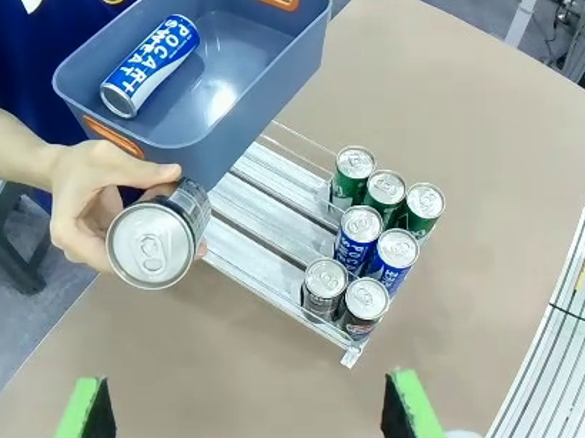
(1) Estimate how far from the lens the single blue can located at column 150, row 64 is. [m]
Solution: roughly 0.524 metres
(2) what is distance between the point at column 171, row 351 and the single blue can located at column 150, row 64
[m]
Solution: roughly 0.385 metres
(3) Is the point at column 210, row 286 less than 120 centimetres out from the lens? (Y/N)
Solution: Y
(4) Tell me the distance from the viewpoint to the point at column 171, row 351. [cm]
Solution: roughly 68.2 centimetres
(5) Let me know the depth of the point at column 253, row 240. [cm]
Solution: roughly 76.1 centimetres
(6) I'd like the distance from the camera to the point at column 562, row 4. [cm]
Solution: roughly 240.8 centimetres
